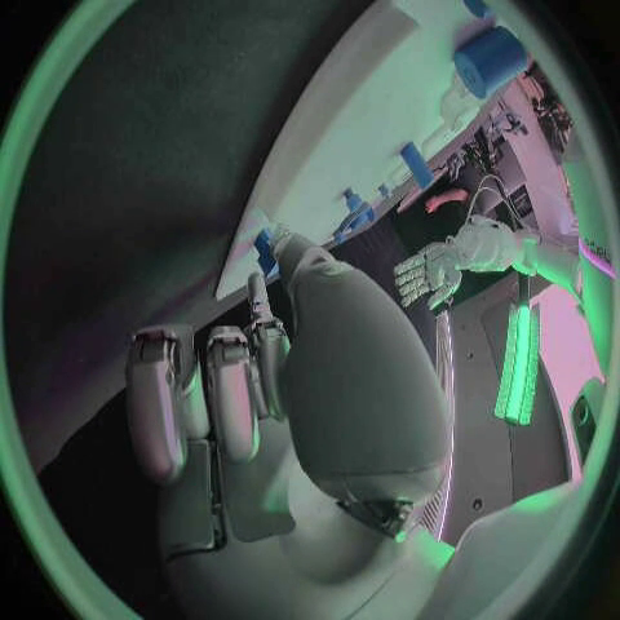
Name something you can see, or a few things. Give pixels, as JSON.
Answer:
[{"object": "peg", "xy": [265, 244]}]

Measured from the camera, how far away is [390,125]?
7.6 centimetres

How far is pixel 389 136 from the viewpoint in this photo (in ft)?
0.285

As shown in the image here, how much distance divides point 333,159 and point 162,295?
0.135m

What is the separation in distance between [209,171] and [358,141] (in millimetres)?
78

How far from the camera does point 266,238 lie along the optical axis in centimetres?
12.4

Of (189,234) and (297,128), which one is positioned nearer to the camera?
(297,128)

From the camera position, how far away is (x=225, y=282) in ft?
0.527

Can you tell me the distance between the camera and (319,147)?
0.067 meters

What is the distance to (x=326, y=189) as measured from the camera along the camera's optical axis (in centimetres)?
11.0

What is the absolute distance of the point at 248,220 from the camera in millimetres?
104

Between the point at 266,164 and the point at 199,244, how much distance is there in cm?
5.8

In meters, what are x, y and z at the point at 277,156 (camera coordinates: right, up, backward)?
(-0.014, 0.061, -0.074)

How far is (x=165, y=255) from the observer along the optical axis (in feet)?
0.260

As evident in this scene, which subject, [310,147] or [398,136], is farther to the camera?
[398,136]

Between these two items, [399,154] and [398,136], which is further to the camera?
[399,154]

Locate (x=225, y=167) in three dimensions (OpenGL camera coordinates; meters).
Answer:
(-0.036, 0.052, -0.065)

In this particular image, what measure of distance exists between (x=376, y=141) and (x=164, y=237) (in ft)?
0.430
